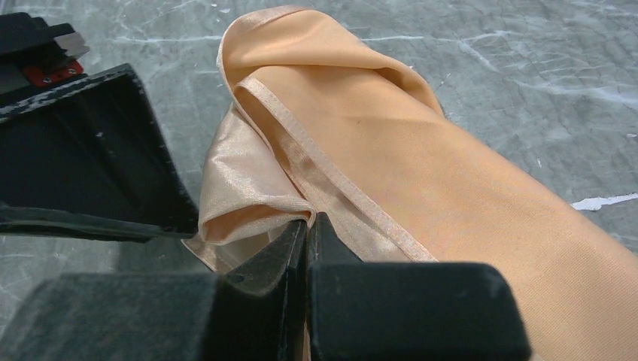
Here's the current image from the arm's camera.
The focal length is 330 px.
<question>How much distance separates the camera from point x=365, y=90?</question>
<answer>about 176 mm</answer>
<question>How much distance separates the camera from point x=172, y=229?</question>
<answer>about 147 mm</answer>
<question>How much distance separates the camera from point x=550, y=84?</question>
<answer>about 174 mm</answer>
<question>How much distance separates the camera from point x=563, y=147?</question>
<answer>about 161 mm</answer>
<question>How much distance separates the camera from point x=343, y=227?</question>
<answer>about 164 mm</answer>
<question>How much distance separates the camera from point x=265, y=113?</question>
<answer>about 175 mm</answer>
